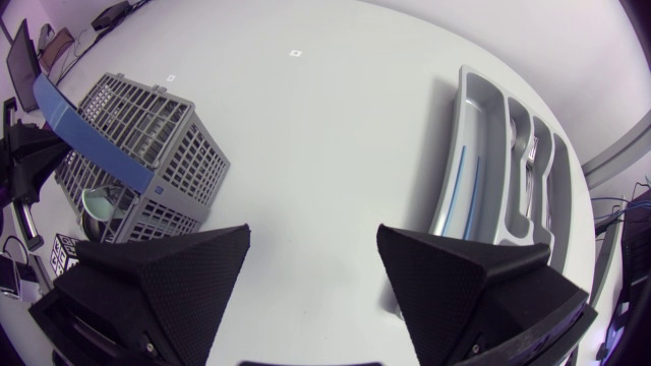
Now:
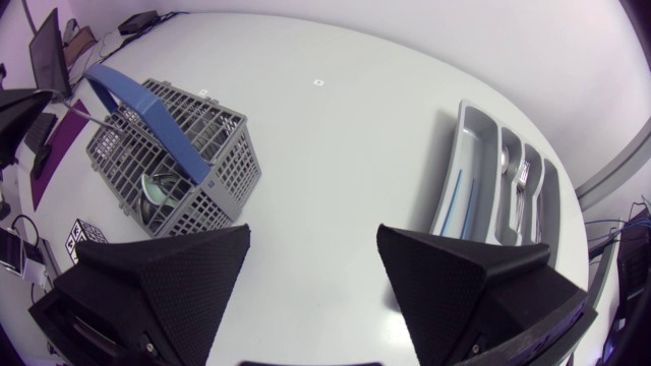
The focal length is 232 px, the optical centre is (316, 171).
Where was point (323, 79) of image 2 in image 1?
[301, 49]
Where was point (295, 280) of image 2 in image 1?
[275, 286]
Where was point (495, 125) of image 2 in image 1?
[501, 95]
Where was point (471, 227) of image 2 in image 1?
[478, 212]
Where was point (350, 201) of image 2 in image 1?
[335, 190]
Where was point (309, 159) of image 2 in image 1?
[285, 142]
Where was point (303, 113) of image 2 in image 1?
[278, 89]
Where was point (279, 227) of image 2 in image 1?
[253, 225]
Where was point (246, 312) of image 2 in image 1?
[226, 323]
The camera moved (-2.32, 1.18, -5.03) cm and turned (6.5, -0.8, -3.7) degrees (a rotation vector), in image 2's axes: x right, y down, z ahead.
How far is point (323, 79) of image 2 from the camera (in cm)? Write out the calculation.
In image 1: (301, 49)
Lens distortion: too large to triangulate
Estimated depth ≈ 42.8 cm
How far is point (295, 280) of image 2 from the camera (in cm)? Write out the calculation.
In image 1: (275, 286)
Lens distortion: too large to triangulate
Estimated depth ≈ 25.5 cm
